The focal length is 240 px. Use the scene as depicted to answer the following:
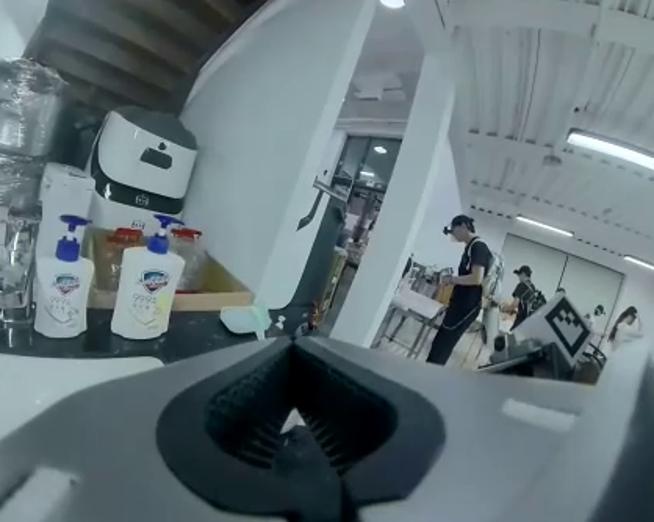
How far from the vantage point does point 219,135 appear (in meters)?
1.223

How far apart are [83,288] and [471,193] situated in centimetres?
528.5

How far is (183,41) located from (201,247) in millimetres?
1582

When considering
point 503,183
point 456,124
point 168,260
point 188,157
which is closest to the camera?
point 168,260

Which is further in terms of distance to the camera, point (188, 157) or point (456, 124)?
point (456, 124)

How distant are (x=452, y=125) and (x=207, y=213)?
268.9cm

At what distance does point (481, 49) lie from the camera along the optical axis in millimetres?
1343

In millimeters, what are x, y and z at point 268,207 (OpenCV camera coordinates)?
(-241, -222, 934)

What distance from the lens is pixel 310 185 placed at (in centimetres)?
92.0

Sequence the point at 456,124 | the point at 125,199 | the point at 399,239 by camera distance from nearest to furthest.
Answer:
the point at 125,199
the point at 399,239
the point at 456,124

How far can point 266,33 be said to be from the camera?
3.663 feet

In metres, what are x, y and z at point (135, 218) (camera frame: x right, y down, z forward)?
(-0.951, -0.190, 0.940)

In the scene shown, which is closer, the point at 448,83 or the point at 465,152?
the point at 448,83

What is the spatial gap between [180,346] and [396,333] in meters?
2.310

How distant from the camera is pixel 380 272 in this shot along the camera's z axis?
1.560 m

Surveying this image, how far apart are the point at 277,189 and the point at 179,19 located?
1.514 meters

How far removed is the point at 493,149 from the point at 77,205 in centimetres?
392.3

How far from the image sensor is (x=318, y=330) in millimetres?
1810

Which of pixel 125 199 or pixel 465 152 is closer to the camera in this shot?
pixel 125 199

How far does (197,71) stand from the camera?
1.374m

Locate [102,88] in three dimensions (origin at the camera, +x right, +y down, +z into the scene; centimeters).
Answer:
(-178.8, -134.7, 107.3)

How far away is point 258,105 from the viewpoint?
1044mm

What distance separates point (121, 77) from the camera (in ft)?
3.722
